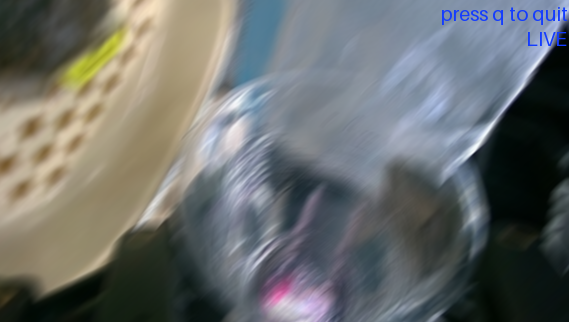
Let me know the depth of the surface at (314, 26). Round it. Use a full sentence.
The camera is separated from the surface at (314, 26) by 7 inches.
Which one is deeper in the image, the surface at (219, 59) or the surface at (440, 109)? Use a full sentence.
When the surface at (440, 109) and the surface at (219, 59) are compared by camera distance, the farther is the surface at (440, 109).
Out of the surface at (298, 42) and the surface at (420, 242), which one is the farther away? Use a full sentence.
Seen from the camera, of the surface at (298, 42) and the surface at (420, 242) the further one is the surface at (298, 42).
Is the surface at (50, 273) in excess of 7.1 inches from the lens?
No
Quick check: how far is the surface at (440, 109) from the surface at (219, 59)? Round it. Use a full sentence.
Measured point to point, the surface at (440, 109) and the surface at (219, 59) are 5 inches apart.
